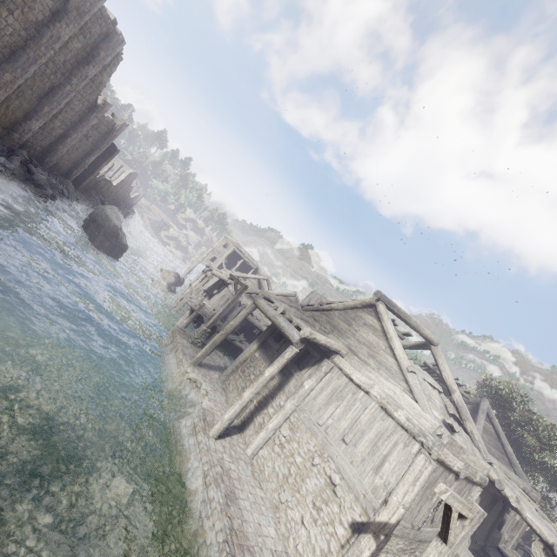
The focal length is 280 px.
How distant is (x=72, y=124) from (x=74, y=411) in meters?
27.7

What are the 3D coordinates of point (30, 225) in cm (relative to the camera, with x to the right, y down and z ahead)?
(-1529, -324, 1714)

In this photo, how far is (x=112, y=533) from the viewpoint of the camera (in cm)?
638

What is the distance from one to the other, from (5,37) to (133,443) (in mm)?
22771

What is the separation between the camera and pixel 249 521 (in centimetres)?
831

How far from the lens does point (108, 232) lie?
991 inches

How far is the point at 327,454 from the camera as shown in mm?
9617

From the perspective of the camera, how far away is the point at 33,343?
31.3 ft

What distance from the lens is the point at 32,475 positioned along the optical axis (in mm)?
6195

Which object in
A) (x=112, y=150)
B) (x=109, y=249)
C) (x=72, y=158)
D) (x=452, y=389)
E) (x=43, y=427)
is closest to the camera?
(x=43, y=427)

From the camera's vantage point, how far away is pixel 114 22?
20.5 m

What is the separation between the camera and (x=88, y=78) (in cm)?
2211

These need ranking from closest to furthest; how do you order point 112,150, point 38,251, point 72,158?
point 38,251 < point 72,158 < point 112,150

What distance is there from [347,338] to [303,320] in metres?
2.15

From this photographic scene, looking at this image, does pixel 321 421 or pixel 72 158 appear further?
pixel 72 158

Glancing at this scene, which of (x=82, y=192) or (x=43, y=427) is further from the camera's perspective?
(x=82, y=192)

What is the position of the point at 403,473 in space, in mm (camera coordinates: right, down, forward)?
(3582, 5579, 7988)

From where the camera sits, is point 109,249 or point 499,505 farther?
point 109,249

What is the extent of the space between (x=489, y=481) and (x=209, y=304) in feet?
74.7

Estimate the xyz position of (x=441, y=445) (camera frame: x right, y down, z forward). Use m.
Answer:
(4.70, 4.80, 8.02)

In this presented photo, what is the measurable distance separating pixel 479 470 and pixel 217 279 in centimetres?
2914

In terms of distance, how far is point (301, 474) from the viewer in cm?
979

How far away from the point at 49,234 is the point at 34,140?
11.1m
